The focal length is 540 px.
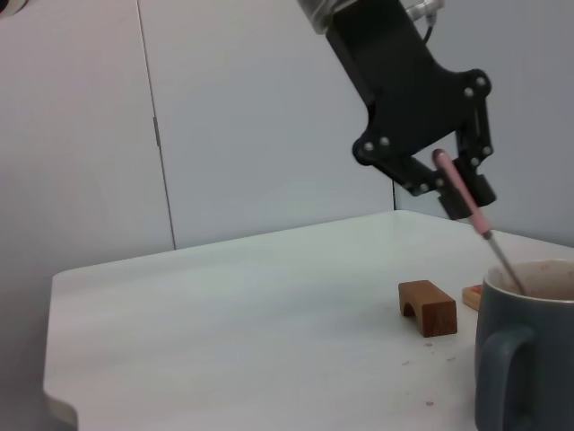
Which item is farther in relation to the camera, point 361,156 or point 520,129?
point 520,129

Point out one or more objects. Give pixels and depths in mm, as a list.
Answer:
- orange-brown block [427,307]: 449 mm
- pink spoon [466,198]: 357 mm
- white table [232,332]: 506 mm
- grey cup [524,345]: 294 mm

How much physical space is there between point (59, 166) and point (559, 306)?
2.325ft

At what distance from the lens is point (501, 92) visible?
73.9 cm

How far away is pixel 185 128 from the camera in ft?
2.773

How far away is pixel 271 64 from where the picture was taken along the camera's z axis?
87.5cm

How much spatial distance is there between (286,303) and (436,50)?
493mm

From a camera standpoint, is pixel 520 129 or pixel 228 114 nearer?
pixel 520 129

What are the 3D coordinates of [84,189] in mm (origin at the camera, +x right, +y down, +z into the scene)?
(-309, -40, 811)

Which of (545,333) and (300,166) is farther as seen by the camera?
(300,166)

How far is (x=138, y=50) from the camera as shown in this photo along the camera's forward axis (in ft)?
2.640

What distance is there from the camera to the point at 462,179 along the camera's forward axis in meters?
0.362

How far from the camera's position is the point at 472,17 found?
0.763 m

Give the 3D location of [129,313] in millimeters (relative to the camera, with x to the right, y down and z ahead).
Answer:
(-174, 104, 582)

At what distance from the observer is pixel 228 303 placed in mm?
586

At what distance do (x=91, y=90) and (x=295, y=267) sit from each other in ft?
1.298

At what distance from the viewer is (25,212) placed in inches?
31.01

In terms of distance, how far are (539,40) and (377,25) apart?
17.02 inches
